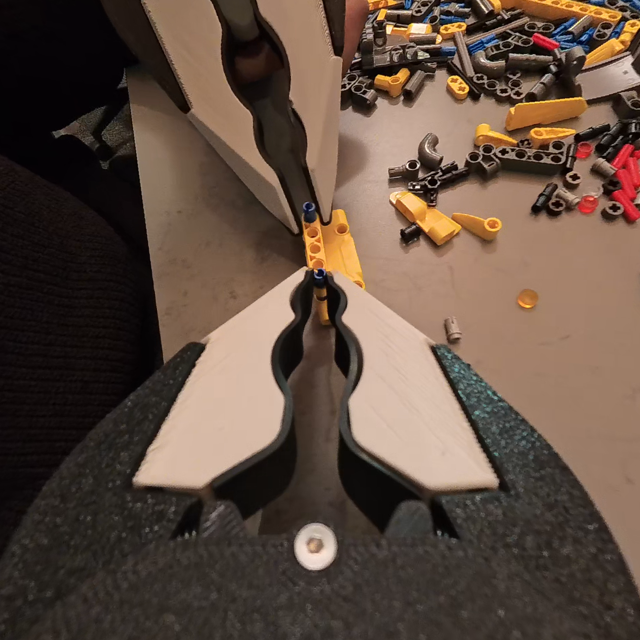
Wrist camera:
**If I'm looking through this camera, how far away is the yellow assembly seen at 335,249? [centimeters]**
17.3

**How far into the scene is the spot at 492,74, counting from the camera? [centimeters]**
20.5

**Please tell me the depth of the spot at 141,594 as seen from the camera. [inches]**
1.9

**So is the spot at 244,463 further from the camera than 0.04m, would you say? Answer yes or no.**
Yes.

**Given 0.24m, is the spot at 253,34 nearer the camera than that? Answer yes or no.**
Yes.

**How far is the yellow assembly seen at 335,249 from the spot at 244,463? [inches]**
4.8

